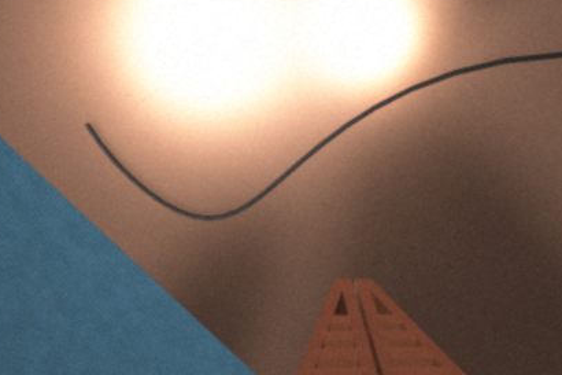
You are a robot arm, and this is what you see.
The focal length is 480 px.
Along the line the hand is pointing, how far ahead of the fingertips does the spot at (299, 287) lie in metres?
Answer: 0.188 meters
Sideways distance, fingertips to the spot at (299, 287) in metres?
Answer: 0.004 meters left
